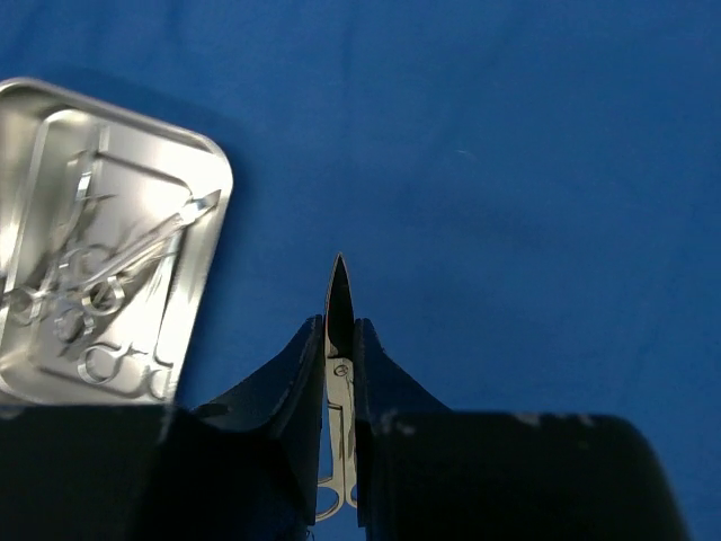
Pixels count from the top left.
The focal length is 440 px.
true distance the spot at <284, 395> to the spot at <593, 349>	0.318 metres
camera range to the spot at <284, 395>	0.082 metres
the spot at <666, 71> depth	0.304 metres
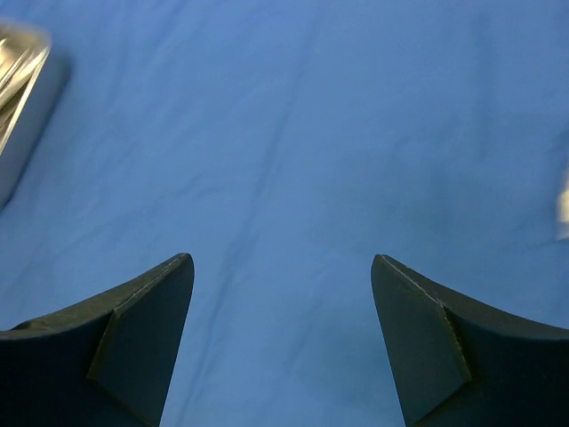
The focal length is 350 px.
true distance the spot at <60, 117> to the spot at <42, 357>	0.496 metres
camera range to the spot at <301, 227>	0.372 metres
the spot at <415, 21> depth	0.387 metres
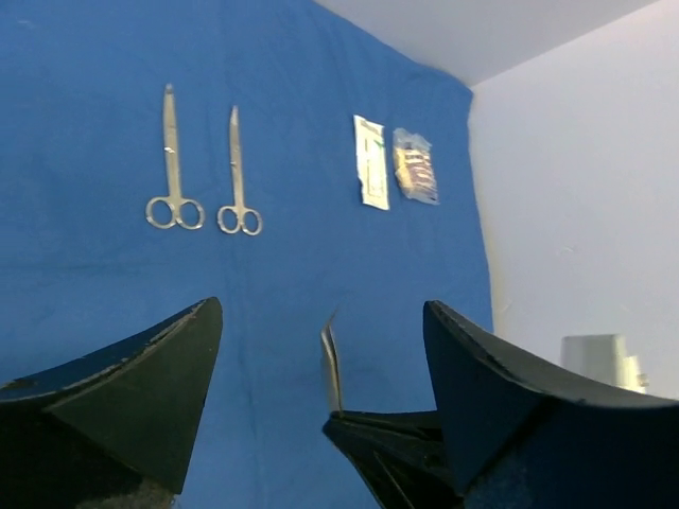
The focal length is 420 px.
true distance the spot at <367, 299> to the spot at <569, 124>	0.514 metres
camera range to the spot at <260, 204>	0.443 metres
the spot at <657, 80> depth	0.646 metres
